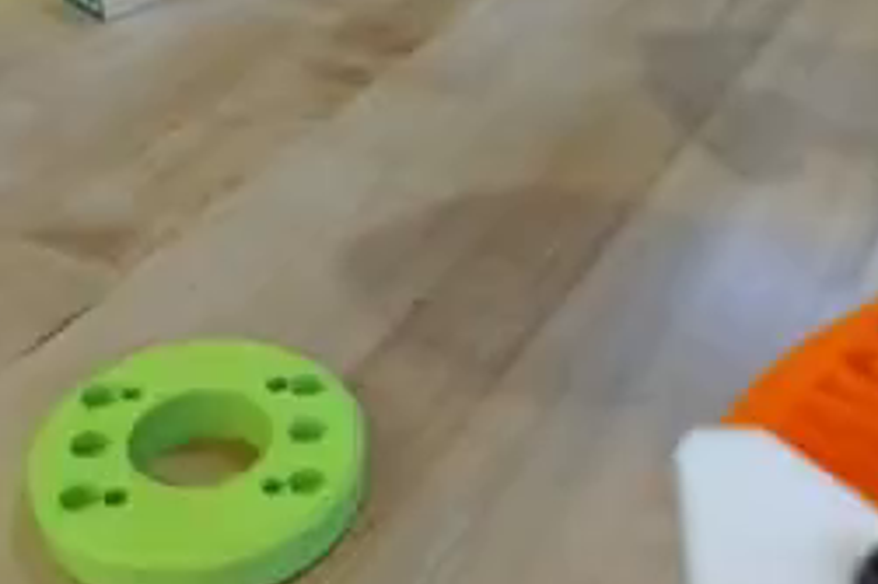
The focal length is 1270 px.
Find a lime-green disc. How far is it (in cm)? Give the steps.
Position in the image: (166, 543)
Edge pixels: (29, 473), (362, 473)
Apparent size = 362 - 29 = 333 px
Physical size ≈ 8.7 cm
Depth = focal length × physical size / apparent size = 1270 × 8.7 / 333 = 33.2 cm
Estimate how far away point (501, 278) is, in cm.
45.6
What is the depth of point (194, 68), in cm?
55.1
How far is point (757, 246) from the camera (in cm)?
48.8
